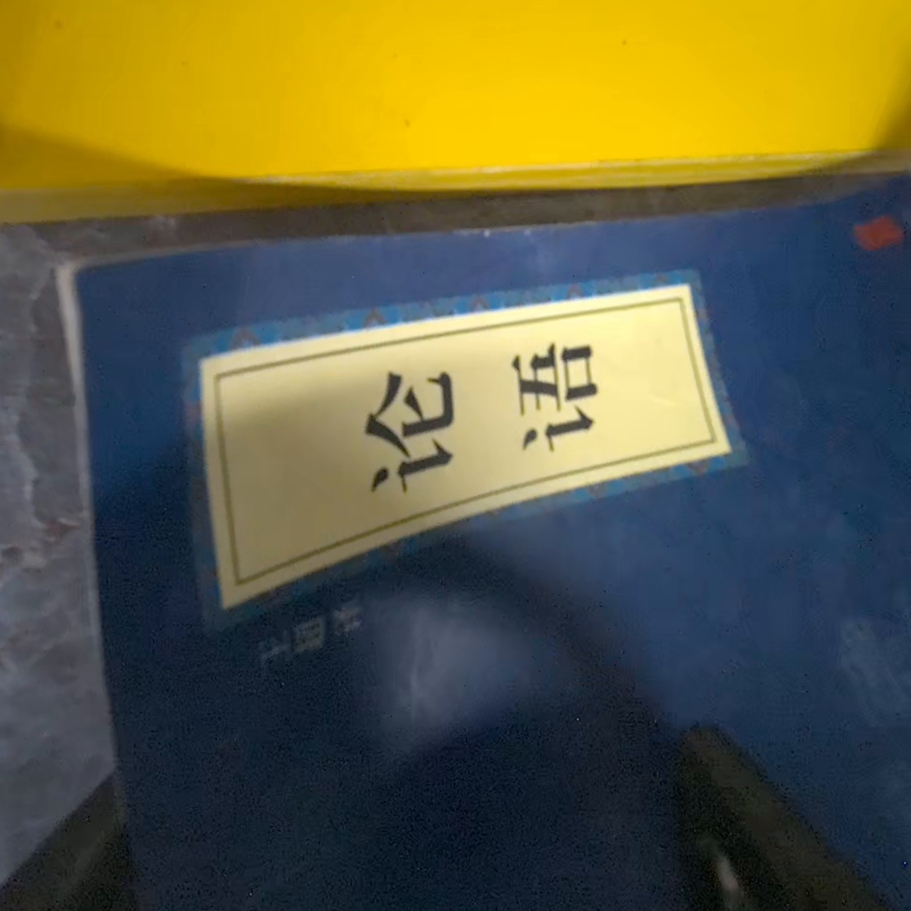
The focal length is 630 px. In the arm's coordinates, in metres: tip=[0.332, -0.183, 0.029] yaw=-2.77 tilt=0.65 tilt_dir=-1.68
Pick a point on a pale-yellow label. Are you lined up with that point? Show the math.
Pale-yellow label: pixel (388, 431)
Where the gripper would land if it went straight down: (395, 736)
Offset right in the picture ≈ -0.007 m
Offset up in the picture ≈ 0.048 m
Picture right, in the arm's axes = (cos(yaw), sin(yaw)) = (cos(-2.77), sin(-2.77)) = (-0.932, -0.363)
Picture up, in the arm's axes = (-sin(yaw), cos(yaw)) = (0.363, -0.932)
Move = offset right × picture right + offset up × picture up = -0.007 × (-0.932, -0.363) + 0.048 × (0.363, -0.932) = (0.024, -0.042) m
Goal = tip + move = (0.332, -0.183) + (0.024, -0.042) = (0.356, -0.225) m
Distance to move = √(0.024² + (-0.042)²) = 0.048 m
Lined up (within 0.02 m)? 0.048 ≥ 0.02, so no
